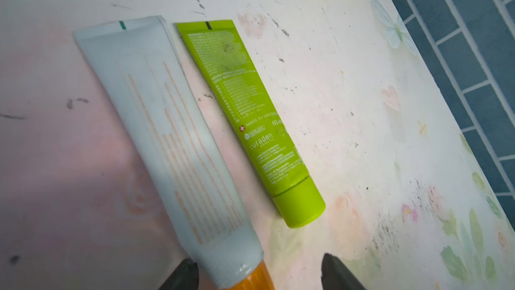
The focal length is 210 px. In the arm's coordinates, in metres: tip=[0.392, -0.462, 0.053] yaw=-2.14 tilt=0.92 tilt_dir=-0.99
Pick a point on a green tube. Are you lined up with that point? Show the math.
Green tube: pixel (249, 125)
Going straight down, the gripper lands at: (250, 251)
Error right in the picture ≈ 0.002 m
Error up in the picture ≈ 0.069 m
Picture right, in the arm's axes = (cos(yaw), sin(yaw)) = (cos(-2.14), sin(-2.14)) = (-0.539, -0.842)
Picture up, in the arm's axes = (-sin(yaw), cos(yaw)) = (0.842, -0.539)
Move = error right × picture right + error up × picture up = 0.002 × (-0.539, -0.842) + 0.069 × (0.842, -0.539) = (0.057, -0.039) m
Goal = tip + move = (0.392, -0.462) + (0.057, -0.039) = (0.449, -0.501) m
Length of the move = √(0.057² + (-0.039)²) = 0.069 m
Lined up (within 0.02 m)? 0.069 ≥ 0.02, so no
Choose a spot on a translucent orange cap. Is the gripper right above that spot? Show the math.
Translucent orange cap: pixel (247, 289)
Going straight down, the gripper lands at: (250, 251)
Error right in the picture ≈ -0.002 m
Error up in the picture ≈ -0.015 m
Picture right, in the arm's axes = (cos(yaw), sin(yaw)) = (cos(-2.14), sin(-2.14)) = (-0.539, -0.842)
Picture up, in the arm's axes = (-sin(yaw), cos(yaw)) = (0.842, -0.539)
Move = error right × picture right + error up × picture up = -0.002 × (-0.539, -0.842) + (-0.015) × (0.842, -0.539) = (-0.012, 0.010) m
Goal = tip + move = (0.392, -0.462) + (-0.012, 0.010) = (0.380, -0.452) m
Length of the move = √((-0.012)² + 0.010²) = 0.016 m
Lined up (within 0.02 m)? 0.016 < 0.02, so yes
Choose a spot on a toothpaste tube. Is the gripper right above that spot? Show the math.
Toothpaste tube: pixel (175, 144)
Going straight down, the gripper lands at: (250, 251)
Error right in the picture ≈ -0.042 m
Error up in the picture ≈ 0.050 m
Picture right, in the arm's axes = (cos(yaw), sin(yaw)) = (cos(-2.14), sin(-2.14)) = (-0.539, -0.842)
Picture up, in the arm's axes = (-sin(yaw), cos(yaw)) = (0.842, -0.539)
Move = error right × picture right + error up × picture up = -0.042 × (-0.539, -0.842) + 0.050 × (0.842, -0.539) = (0.065, 0.008) m
Goal = tip + move = (0.392, -0.462) + (0.065, 0.008) = (0.457, -0.454) m
Length of the move = √(0.065² + 0.008²) = 0.065 m
Lined up (within 0.02 m)? 0.065 ≥ 0.02, so no
